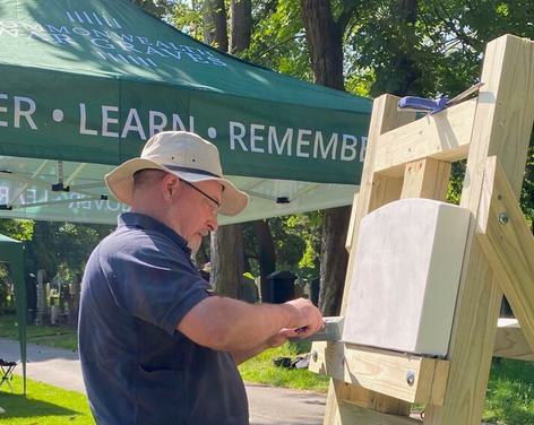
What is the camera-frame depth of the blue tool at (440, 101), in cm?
241.8
